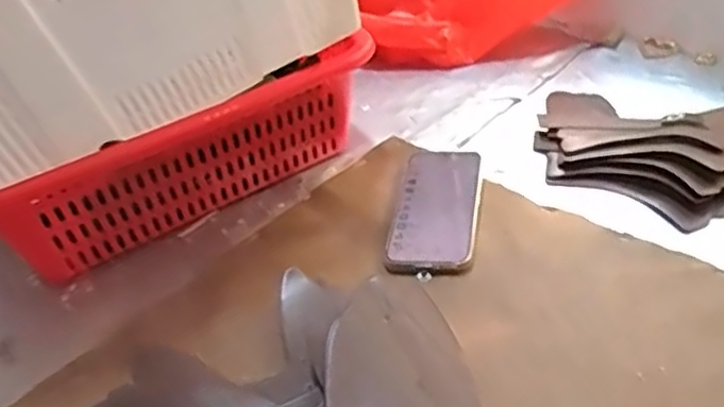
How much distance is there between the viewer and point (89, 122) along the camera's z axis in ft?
1.872

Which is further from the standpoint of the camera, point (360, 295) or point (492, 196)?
point (492, 196)

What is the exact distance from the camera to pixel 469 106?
783 mm

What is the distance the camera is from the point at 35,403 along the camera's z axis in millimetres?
536

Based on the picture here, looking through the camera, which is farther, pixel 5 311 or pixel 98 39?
pixel 5 311

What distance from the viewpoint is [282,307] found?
0.551 m

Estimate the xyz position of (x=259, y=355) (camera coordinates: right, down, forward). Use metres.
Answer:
(-0.075, 0.114, 0.537)

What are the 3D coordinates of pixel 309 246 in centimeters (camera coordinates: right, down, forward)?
(-4.4, 3.8, 62.7)

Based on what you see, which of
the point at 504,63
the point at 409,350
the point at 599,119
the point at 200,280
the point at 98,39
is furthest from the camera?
the point at 504,63

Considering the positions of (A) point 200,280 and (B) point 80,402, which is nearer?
(B) point 80,402

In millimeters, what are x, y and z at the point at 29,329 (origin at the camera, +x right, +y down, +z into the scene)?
(-269, 104, 608)

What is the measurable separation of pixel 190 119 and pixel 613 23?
1.765ft

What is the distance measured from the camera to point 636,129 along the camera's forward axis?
26.37 inches

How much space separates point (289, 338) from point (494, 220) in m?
0.211

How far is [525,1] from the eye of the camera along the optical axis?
84.1 centimetres

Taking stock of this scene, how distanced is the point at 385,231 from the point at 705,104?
371mm

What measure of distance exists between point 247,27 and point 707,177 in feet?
1.372

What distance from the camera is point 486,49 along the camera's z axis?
33.83 inches

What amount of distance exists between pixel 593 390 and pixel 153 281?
382 millimetres

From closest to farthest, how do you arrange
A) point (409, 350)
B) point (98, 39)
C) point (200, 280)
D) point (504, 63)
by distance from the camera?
point (409, 350) < point (98, 39) < point (200, 280) < point (504, 63)

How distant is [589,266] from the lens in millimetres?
567

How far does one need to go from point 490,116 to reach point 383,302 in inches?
12.85

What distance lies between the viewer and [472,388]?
49.1 cm
